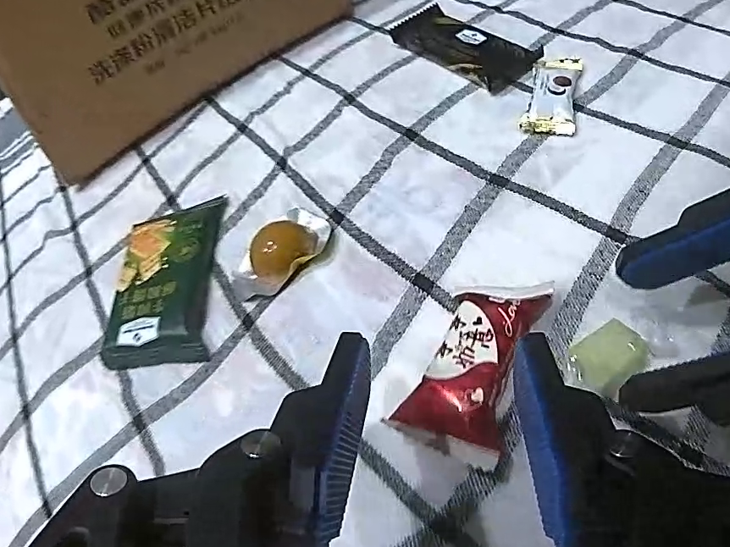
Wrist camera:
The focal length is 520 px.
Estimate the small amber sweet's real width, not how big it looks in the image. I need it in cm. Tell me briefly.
Around 3 cm, I'd say.
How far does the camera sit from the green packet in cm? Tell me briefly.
18 cm from the camera.
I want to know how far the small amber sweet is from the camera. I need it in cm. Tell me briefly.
The small amber sweet sits about 20 cm away.
